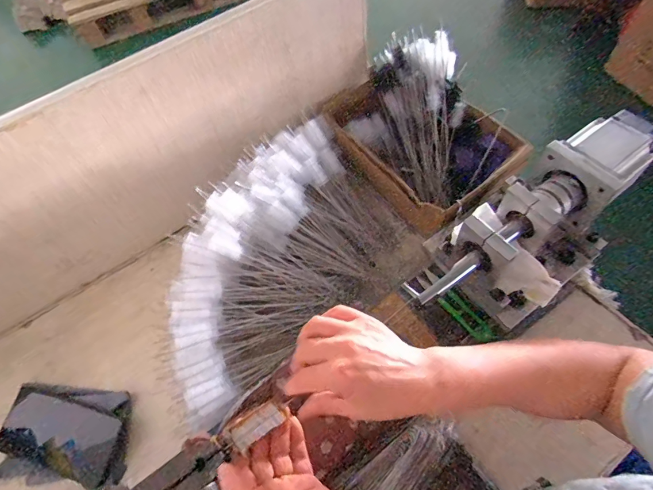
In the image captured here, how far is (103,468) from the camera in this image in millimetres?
468

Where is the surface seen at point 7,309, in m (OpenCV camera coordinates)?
(-0.467, 0.095, 0.580)

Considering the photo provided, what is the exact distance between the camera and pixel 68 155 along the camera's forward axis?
483 millimetres

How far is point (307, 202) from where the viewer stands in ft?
1.79

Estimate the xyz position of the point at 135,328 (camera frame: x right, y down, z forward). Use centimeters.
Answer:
(-27.8, 12.1, 57.6)

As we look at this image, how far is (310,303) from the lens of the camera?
53.1 centimetres

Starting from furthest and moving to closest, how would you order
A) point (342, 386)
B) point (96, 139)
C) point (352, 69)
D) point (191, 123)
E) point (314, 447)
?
point (352, 69), point (191, 123), point (96, 139), point (314, 447), point (342, 386)

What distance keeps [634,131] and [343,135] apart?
37.9cm

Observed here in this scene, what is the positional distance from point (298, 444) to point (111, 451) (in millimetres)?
262

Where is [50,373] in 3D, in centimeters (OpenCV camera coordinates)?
(-39.7, 18.4, 56.8)

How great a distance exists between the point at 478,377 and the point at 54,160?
0.52 metres

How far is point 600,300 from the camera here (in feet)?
1.78

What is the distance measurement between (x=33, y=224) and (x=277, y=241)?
0.32m

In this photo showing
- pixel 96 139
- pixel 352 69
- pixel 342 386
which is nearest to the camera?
pixel 342 386

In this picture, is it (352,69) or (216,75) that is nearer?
(216,75)

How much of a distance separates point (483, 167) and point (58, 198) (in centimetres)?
59.0

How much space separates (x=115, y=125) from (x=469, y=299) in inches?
19.29

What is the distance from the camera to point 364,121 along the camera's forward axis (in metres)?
0.67

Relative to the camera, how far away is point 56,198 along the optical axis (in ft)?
1.68

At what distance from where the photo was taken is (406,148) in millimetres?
640

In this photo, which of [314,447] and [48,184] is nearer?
[314,447]

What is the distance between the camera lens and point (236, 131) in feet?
1.97

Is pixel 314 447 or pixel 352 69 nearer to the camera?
pixel 314 447
